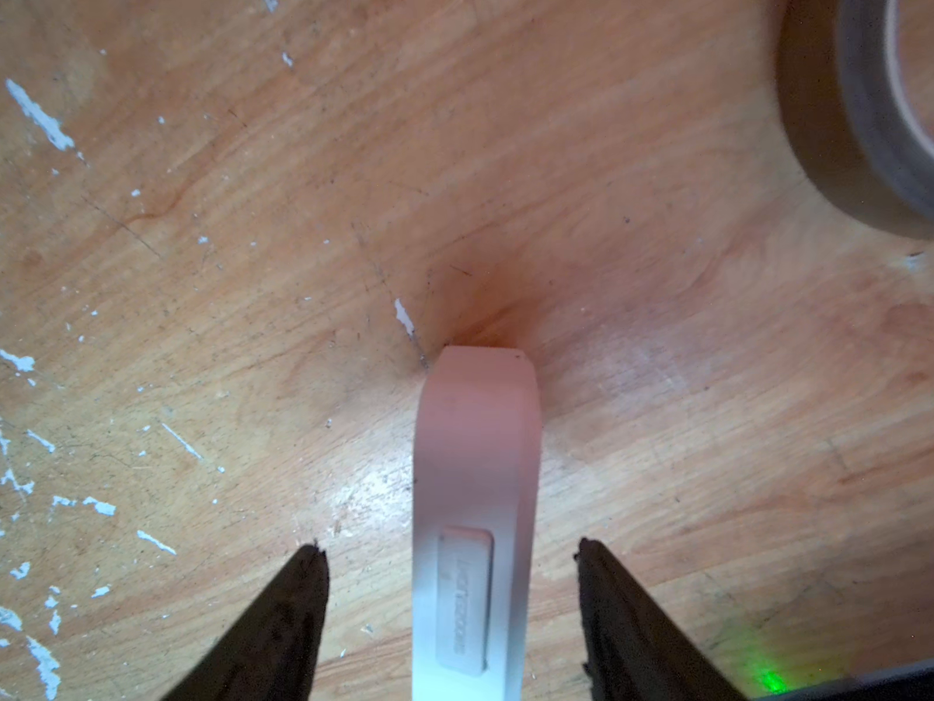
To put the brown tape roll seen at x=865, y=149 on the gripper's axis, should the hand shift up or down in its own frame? up
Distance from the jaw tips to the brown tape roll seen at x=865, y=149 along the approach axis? 1.6 in
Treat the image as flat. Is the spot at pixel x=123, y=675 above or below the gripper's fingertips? below
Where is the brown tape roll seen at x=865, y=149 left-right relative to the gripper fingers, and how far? 3.9 in to the right
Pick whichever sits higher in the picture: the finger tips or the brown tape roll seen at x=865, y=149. the brown tape roll seen at x=865, y=149
